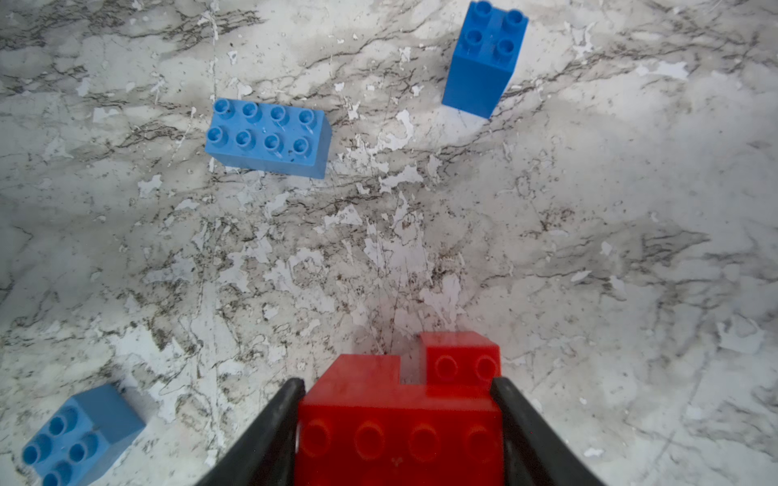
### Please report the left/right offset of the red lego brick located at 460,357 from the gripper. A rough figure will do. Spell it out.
Three centimetres right.

